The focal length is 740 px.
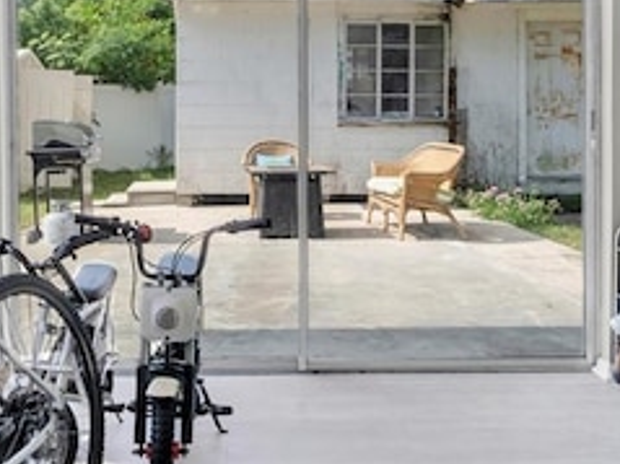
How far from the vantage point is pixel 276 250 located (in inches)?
135

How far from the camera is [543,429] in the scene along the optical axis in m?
2.92

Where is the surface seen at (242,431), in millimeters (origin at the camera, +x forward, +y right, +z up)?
(2806, -259, -697)

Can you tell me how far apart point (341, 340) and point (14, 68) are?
195cm

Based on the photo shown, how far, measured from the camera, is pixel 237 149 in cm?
333

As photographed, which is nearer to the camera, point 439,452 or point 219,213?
point 439,452

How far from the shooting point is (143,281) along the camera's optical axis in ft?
7.95

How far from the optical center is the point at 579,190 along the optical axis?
3497 millimetres

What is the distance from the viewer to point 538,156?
354 cm

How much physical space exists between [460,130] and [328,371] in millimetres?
1251

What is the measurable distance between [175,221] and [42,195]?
0.63 metres

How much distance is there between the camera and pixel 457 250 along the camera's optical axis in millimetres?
3695

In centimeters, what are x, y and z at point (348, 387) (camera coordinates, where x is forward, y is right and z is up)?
(324, 14, -62)

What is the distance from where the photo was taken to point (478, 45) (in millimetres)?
3410

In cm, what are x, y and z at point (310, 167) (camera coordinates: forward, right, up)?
(335, -1, 31)

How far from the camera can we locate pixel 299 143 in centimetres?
331

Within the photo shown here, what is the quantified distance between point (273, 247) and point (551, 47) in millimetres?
1585

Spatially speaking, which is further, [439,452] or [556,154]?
[556,154]

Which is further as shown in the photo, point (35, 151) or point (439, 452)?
point (35, 151)

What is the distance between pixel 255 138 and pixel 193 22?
1.97 ft

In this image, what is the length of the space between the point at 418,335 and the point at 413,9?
1.54 metres
